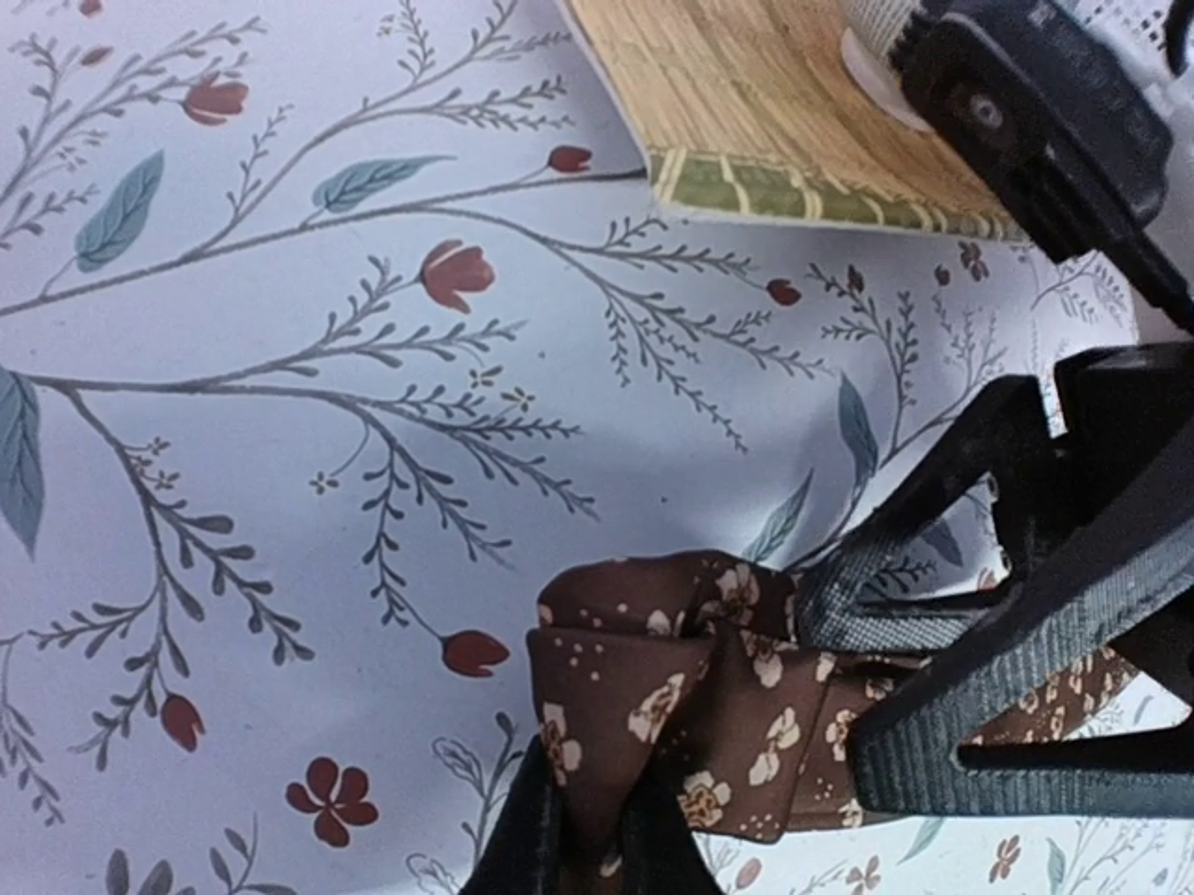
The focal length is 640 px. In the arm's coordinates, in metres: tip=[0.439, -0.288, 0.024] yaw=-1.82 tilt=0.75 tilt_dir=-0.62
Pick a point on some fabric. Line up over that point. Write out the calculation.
Fabric: pixel (665, 657)
Where the gripper would land: (559, 734)
Error right in the image ~ 0.002 m
Error up in the image ~ 0.019 m
Image right, in the arm's axes = (cos(yaw), sin(yaw)) = (cos(-1.82), sin(-1.82)) = (-0.247, -0.969)
Image up, in the arm's axes = (-sin(yaw), cos(yaw)) = (0.969, -0.247)
Move = error right * image right + error up * image up = 0.002 * (-0.247, -0.969) + 0.019 * (0.969, -0.247) = (0.018, -0.007) m
New position = tip + move = (0.439, -0.288) + (0.018, -0.007) = (0.457, -0.295) m
Length of the move = sqrt(0.018**2 + (-0.007)**2) = 0.019 m
Lined up before the move (within 0.02 m)? 0.019 < 0.02, so yes
